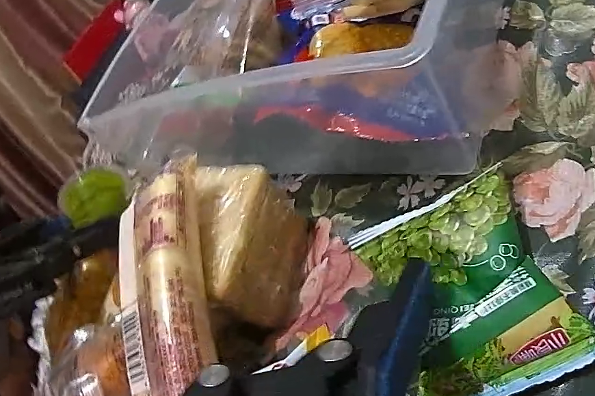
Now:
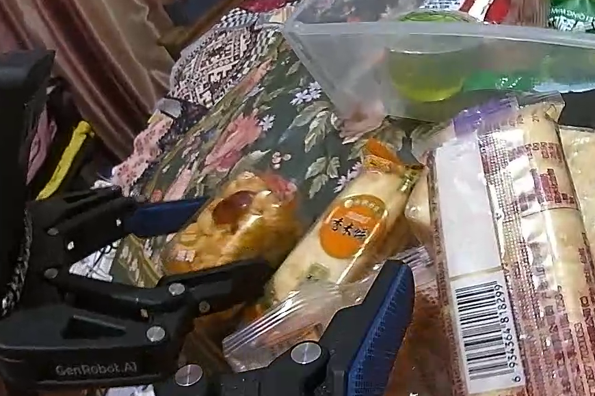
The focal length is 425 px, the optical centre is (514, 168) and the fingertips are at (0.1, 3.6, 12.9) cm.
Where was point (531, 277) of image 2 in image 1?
[148, 306]
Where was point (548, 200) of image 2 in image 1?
[154, 243]
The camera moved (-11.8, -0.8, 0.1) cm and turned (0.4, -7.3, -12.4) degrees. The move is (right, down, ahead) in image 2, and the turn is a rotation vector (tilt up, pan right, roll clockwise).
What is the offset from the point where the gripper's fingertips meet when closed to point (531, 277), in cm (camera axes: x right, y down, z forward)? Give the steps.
In image 1: (148, 306)
Lens distortion: too large to triangulate
Estimated depth ≈ 10.6 cm
Right of the camera = (x - centre x) · depth / focal length = (531 - 514) · 10.6 / 425 = 0.4 cm
Down from the camera = (y - centre y) · depth / focal length = (277 - 168) · 10.6 / 425 = 2.7 cm
Offset = (right, down, depth) - fingertips = (0.4, 2.7, 10.6) - (0.1, 3.6, 12.9) = (0.3, -0.9, -2.3) cm
Between the fingers? maybe
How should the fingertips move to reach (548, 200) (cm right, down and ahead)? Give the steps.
In image 1: (154, 243)
Lens distortion: too large to triangulate
Estimated depth ≈ 11.6 cm
Right of the camera = (x - centre x) · depth / focal length = (548 - 514) · 11.6 / 425 = 0.9 cm
Down from the camera = (y - centre y) · depth / focal length = (200 - 168) · 11.6 / 425 = 0.9 cm
Offset = (right, down, depth) - fingertips = (0.9, 0.9, 11.6) - (0.1, 3.6, 12.9) = (0.8, -2.7, -1.3) cm
Between the fingers? no
